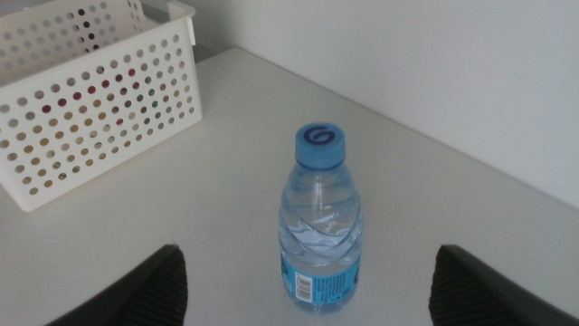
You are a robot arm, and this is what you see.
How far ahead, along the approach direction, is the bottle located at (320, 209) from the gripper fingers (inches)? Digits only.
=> 5.5
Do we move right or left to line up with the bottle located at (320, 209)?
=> right
